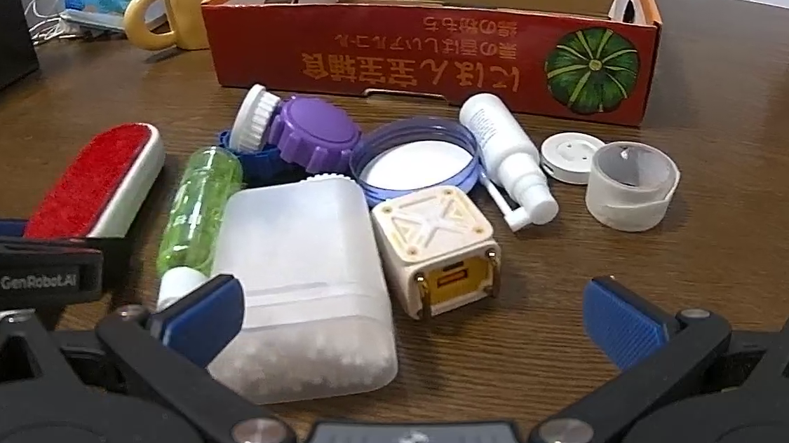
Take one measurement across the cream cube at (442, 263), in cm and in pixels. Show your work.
Actual size ≈ 5.1 cm
Endpoints: (418, 191), (458, 308)
Size in the image = √((458 - 418)² + (308 - 191)²) = 124 px
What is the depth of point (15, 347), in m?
0.066
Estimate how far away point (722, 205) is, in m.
0.249
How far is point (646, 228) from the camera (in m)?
0.237
